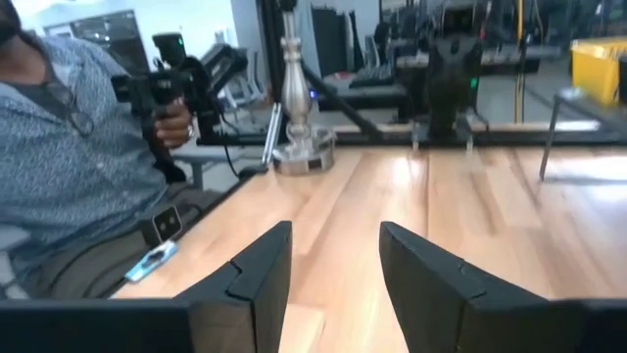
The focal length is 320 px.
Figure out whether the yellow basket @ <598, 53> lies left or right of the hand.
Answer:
I'd say right.
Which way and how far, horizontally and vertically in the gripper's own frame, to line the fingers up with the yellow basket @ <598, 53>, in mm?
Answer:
It's 320 millimeters to the right and 63 millimeters up.
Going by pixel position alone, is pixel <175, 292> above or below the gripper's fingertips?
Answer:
In the picture, pixel <175, 292> is below the gripper's fingertips.
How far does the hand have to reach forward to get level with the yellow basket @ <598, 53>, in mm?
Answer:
Close to 296 millimeters.
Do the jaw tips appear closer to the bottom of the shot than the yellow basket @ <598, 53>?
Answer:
Yes.
